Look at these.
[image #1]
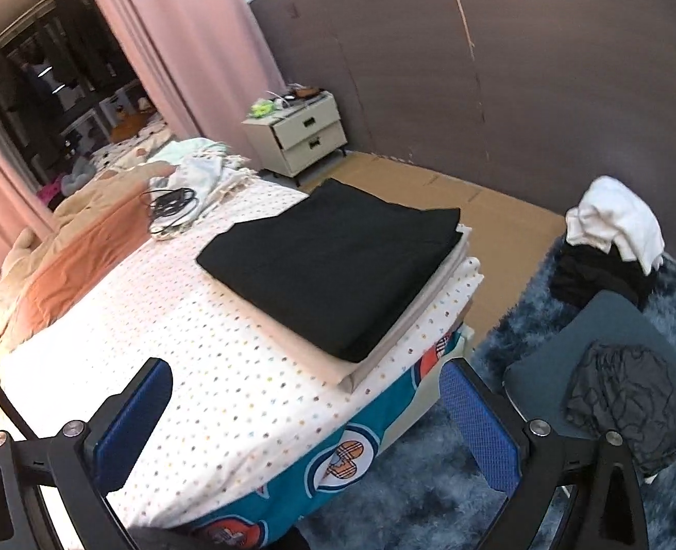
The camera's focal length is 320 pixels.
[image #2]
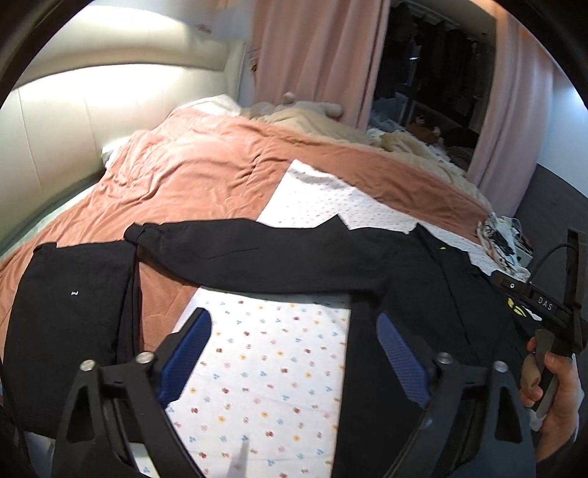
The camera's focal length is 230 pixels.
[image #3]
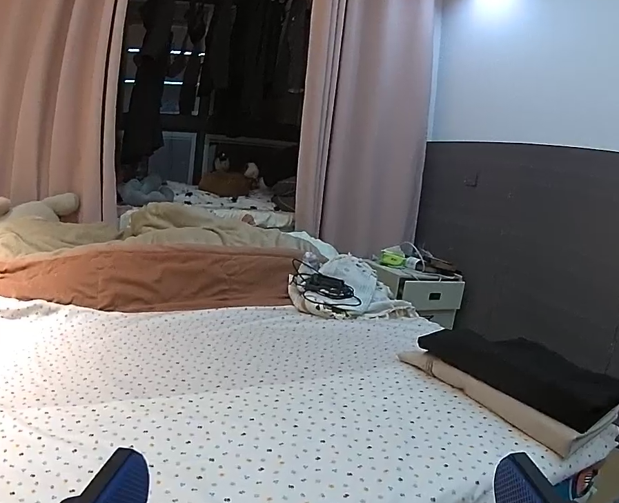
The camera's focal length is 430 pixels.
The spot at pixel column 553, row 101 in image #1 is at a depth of eighty-two centimetres.
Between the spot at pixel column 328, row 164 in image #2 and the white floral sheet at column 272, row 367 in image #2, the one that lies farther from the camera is the spot at pixel column 328, row 164 in image #2.
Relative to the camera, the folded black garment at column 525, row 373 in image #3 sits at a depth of sixty-two centimetres.
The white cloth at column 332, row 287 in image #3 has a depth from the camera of one hundred twenty-one centimetres.
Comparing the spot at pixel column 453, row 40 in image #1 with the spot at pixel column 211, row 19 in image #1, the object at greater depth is the spot at pixel column 211, row 19 in image #1.
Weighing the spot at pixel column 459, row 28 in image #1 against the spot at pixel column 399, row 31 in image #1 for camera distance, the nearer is the spot at pixel column 459, row 28 in image #1.
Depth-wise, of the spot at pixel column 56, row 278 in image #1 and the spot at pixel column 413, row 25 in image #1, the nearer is the spot at pixel column 56, row 278 in image #1.
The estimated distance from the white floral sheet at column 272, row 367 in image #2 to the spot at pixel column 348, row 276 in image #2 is nineteen centimetres.
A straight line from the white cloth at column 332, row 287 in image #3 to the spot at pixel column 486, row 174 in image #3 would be one hundred sixteen centimetres long.
